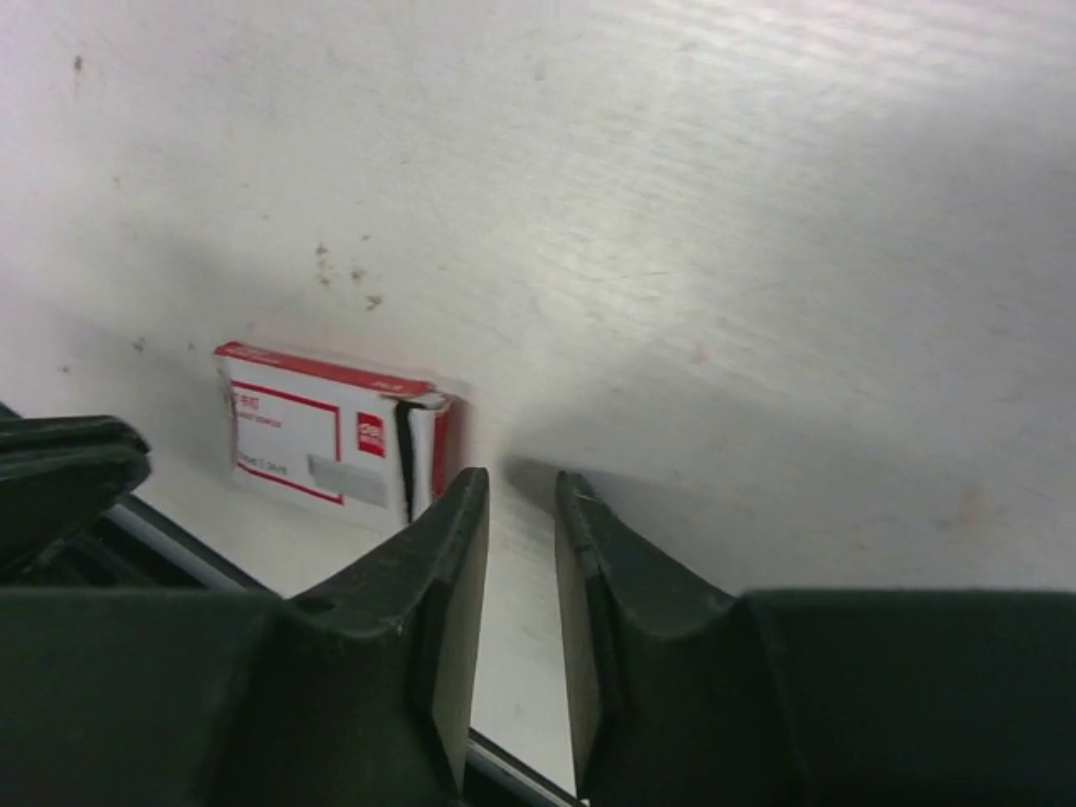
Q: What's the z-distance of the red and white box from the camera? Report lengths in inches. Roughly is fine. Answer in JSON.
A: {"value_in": 6}
